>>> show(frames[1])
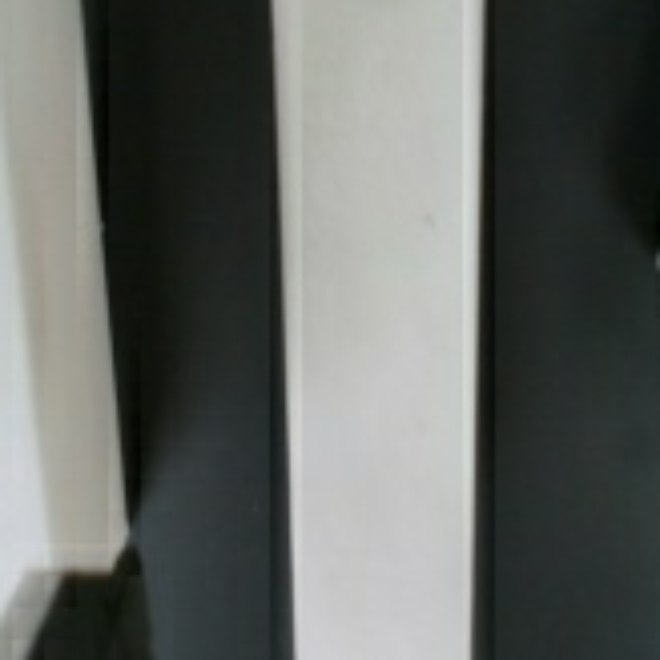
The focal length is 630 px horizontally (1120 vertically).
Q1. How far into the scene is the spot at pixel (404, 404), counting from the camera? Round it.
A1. 10 centimeters

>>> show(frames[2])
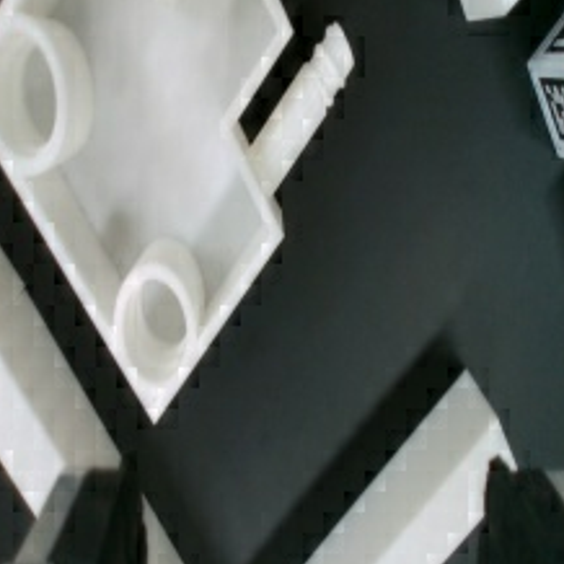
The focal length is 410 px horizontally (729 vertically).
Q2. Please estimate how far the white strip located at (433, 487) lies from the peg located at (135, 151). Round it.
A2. 16 centimeters

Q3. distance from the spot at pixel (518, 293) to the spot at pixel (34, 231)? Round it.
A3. 23 centimeters

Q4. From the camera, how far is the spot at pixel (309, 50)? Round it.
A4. 18 centimeters

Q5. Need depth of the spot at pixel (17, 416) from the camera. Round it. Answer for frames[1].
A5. 11 centimeters

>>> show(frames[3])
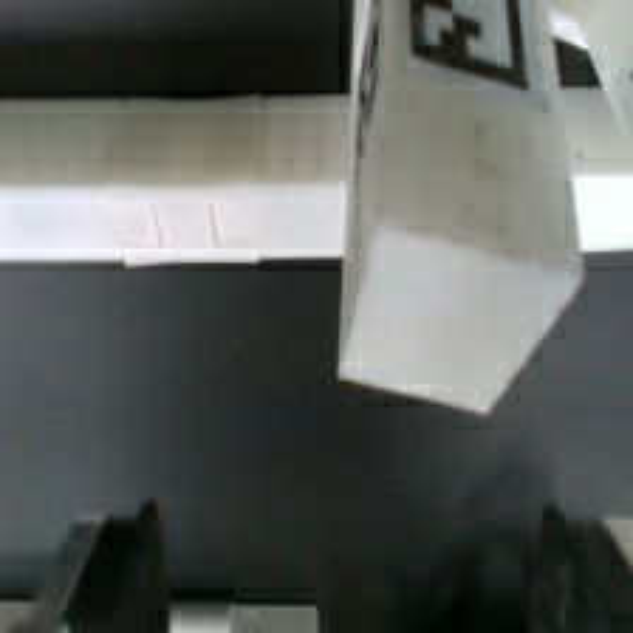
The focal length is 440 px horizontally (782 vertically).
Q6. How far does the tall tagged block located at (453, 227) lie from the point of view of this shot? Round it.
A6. 6 centimeters

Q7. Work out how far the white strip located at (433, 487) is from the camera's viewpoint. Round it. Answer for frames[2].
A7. 18 centimeters

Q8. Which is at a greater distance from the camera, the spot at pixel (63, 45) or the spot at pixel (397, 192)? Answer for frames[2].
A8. the spot at pixel (397, 192)

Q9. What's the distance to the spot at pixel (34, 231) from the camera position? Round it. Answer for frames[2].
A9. 19 centimeters

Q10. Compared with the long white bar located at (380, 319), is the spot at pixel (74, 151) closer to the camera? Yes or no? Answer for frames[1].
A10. no

